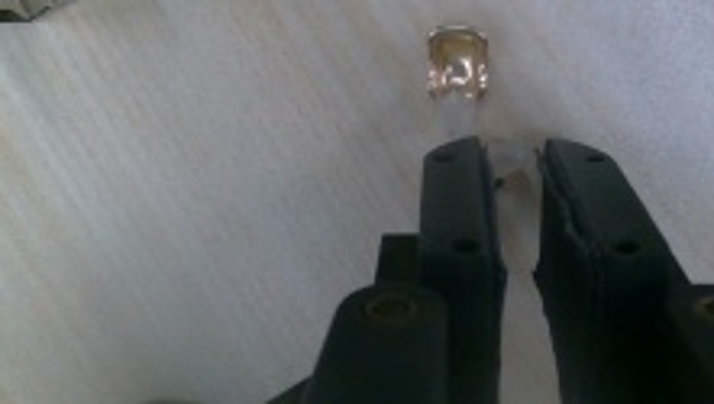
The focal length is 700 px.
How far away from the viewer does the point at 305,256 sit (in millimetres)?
123

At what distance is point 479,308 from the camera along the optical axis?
7.4 cm

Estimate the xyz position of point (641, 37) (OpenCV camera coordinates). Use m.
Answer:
(0.044, -0.025, 0.102)

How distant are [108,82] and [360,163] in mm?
44

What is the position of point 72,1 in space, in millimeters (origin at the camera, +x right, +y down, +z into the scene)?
(-45, -33, 118)

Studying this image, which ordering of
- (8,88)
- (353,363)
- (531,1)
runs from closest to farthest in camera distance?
(353,363) < (531,1) < (8,88)

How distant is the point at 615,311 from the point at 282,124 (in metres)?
0.065

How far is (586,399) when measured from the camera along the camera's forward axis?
75mm

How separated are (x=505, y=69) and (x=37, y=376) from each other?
0.101 metres

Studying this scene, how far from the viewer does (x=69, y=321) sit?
134 millimetres

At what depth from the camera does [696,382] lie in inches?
2.37

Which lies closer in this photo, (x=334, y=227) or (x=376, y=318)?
(x=376, y=318)

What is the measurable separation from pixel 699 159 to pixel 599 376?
0.163 ft

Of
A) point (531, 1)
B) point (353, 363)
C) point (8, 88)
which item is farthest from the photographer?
point (8, 88)

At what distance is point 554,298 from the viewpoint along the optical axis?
8.4 centimetres

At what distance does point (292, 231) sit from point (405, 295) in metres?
0.052

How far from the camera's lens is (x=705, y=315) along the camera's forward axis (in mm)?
66

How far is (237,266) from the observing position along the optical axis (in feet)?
0.412

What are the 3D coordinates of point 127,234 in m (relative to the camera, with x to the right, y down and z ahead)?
(-0.039, 0.005, 0.127)

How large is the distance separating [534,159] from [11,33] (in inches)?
3.47

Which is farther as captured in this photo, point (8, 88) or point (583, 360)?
point (8, 88)

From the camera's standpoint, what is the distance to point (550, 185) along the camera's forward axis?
8.4 centimetres

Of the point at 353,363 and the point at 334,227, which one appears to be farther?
the point at 334,227
